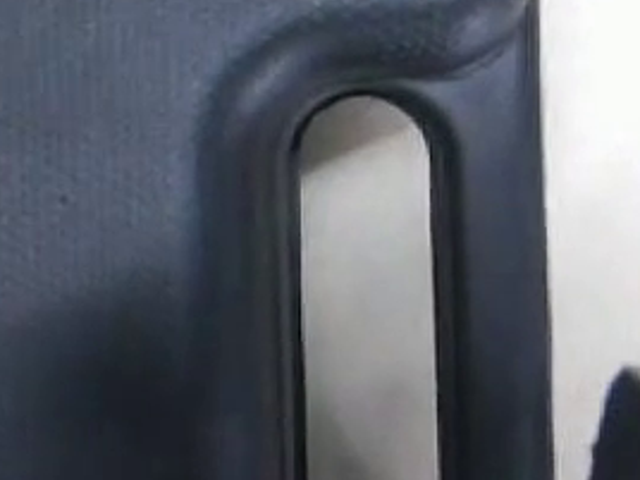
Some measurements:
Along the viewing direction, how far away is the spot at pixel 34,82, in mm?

The camera is 155mm from the spot at pixel 34,82.

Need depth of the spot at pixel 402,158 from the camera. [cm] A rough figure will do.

22cm.

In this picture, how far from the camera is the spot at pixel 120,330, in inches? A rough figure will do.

That's 6in.

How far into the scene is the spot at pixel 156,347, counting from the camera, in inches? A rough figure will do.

Depth: 6in.

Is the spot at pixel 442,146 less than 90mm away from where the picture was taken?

No

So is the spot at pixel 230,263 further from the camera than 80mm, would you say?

Yes

